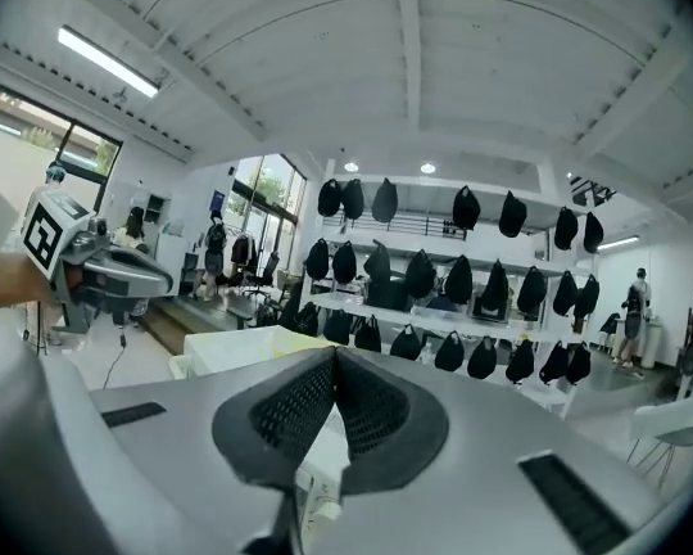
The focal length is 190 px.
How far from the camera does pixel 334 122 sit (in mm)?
1866

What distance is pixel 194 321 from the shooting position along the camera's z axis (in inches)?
87.75

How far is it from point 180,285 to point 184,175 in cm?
213.0

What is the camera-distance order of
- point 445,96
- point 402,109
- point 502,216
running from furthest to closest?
point 402,109
point 445,96
point 502,216

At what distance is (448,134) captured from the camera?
4.919 feet

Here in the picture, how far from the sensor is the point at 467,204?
964 mm

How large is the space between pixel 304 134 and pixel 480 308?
261.2cm

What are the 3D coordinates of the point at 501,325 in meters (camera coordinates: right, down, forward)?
(1.008, 0.337, 1.086)

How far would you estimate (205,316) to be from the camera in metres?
2.502

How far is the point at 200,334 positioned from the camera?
339 mm

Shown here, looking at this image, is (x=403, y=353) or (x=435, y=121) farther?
(x=435, y=121)

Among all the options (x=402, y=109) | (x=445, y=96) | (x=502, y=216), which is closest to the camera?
(x=502, y=216)

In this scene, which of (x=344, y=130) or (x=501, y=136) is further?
(x=344, y=130)

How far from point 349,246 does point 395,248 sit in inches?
11.01

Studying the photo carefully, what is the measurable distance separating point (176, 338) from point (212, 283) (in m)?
1.789

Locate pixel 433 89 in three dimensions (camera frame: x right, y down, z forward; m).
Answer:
(0.807, -1.649, 1.187)

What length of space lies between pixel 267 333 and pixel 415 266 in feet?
2.731

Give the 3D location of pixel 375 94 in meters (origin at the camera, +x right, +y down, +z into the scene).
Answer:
(0.301, -1.742, 1.384)

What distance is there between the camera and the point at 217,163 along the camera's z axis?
103.57 inches

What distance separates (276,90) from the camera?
1.398 m

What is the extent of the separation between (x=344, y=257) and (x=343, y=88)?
1.692 meters

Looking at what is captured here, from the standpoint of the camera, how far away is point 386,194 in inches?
43.42

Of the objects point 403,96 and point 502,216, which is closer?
point 502,216
